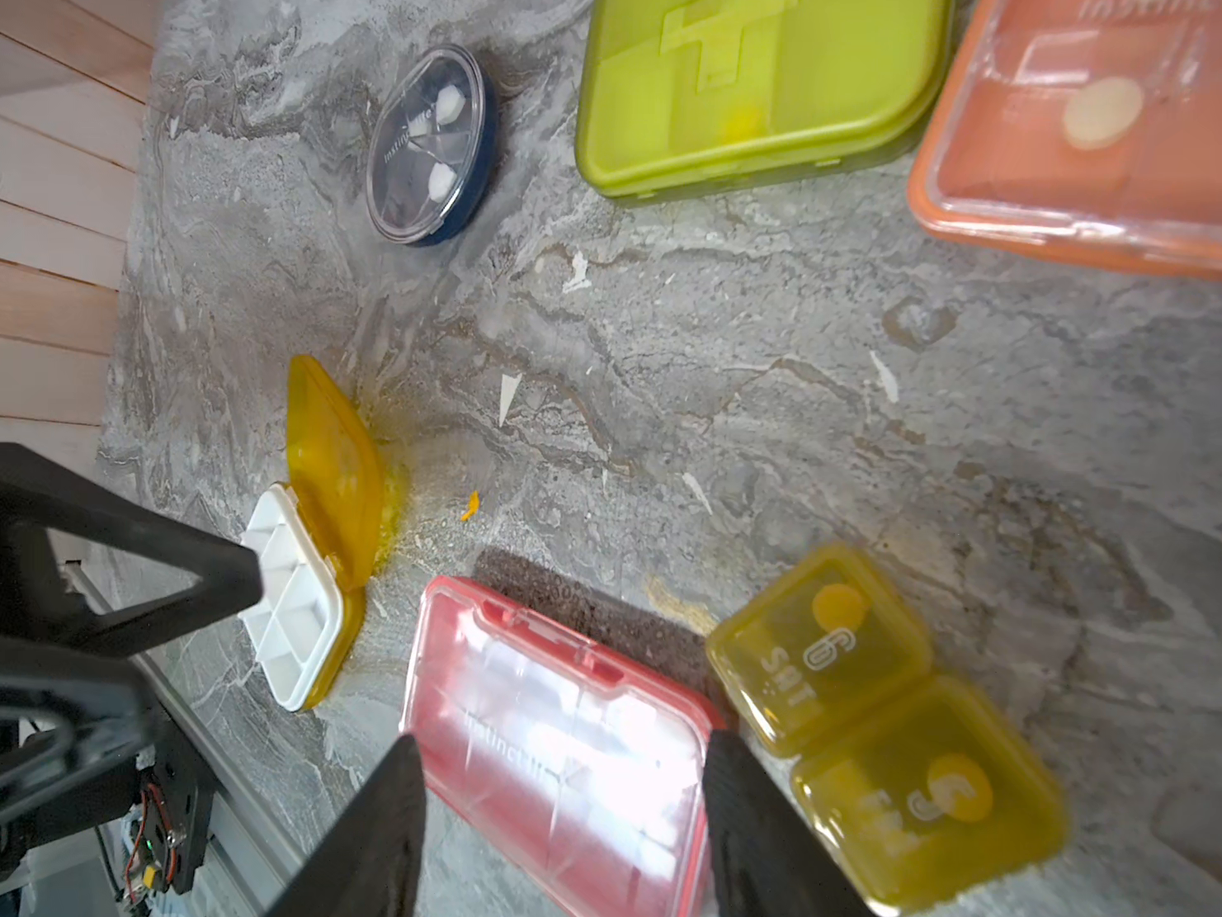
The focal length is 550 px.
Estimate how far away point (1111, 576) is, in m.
0.109
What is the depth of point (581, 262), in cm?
19.6
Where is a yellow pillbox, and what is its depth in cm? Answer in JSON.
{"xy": [333, 468], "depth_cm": 26.2}
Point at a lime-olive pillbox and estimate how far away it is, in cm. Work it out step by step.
Location: (752, 74)
Opposite edges: (582, 81), (942, 81)
Apparent size = 942 - 582 = 360 px
Actual size ≈ 9.9 cm
Depth = focal length * actual size / apparent size = 550 * 9.9 / 360 = 15.1 cm
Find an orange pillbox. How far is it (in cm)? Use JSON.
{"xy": [1157, 116], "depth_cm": 9.7}
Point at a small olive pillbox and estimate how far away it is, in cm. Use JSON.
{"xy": [881, 734], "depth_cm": 10.9}
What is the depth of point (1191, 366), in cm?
10.5
